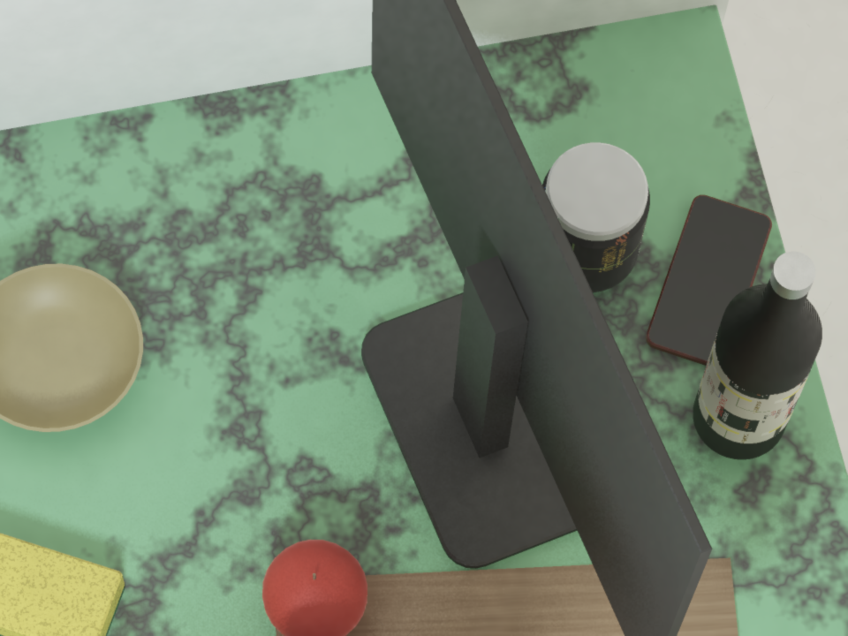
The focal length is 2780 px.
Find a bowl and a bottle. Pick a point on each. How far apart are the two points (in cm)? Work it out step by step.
Bowl: pixel (64, 347), depth: about 225.0 cm
Bottle: pixel (760, 362), depth: about 205.1 cm
Gap across the image: about 53.8 cm
Depth gap = 225.0 - 205.1 = 19.9 cm
Straight-line distance = sqrt(gap across the image^2 + depth gap^2) = sqrt(53.8^2 + 19.9^2) = 57.4 cm
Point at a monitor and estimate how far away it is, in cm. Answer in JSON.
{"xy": [516, 351], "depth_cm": 201.7}
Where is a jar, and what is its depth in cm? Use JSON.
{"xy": [600, 209], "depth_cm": 218.2}
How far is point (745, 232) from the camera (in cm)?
229.8
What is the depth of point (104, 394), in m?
2.23
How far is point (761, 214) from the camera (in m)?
2.30
